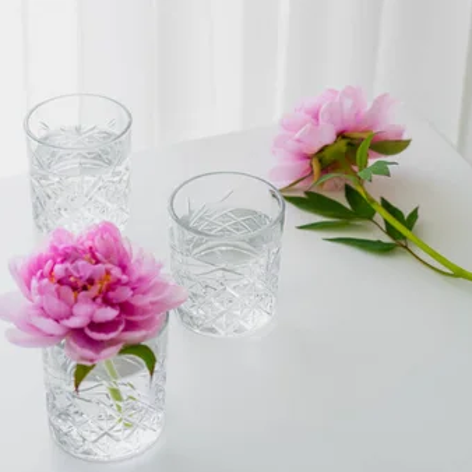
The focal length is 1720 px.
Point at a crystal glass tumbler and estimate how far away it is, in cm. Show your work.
Position in the image: (226, 252)
Opposite edges: (225, 172), (228, 335)
Apparent size = sqrt((228 - 225)**2 + (335 - 172)**2) = 163 px
Physical size ~ 12.0 cm
Depth = focal length * physical size / apparent size = 1720 * 12.0 / 163 = 126.6 cm
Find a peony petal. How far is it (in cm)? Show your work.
Position in the image: (90, 348)
Opposite edges: (64, 345), (118, 352)
Apparent size = sqrt((118 - 64)**2 + (352 - 345)**2) = 54 px
Physical size ~ 3.4 cm
Depth = focal length * physical size / apparent size = 1720 * 3.4 / 54 = 108.3 cm
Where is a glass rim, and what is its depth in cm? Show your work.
Position in the image: (228, 173)
Opposite edges: (168, 203), (284, 203)
Apparent size = 284 - 168 = 116 px
Physical size ~ 8.5 cm
Depth = focal length * physical size / apparent size = 1720 * 8.5 / 116 = 126.0 cm
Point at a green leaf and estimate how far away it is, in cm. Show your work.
Position in the image: (321, 205)
Opposite edges: (284, 196), (355, 217)
Apparent size = sqrt((355 - 284)**2 + (217 - 196)**2) = 74 px
Physical size ~ 6.0 cm
Depth = focal length * physical size / apparent size = 1720 * 6.0 / 74 = 139.5 cm
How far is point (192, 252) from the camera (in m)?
1.259
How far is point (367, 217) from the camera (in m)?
1.376
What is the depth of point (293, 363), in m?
1.239
